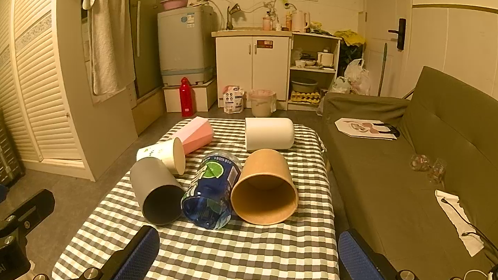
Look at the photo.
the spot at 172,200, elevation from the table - 15 millimetres.
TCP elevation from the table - 134 millimetres.
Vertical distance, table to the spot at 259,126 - 59 millimetres.
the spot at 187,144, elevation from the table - 32 millimetres.
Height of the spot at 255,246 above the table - 0 millimetres.
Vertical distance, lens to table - 236 millimetres.
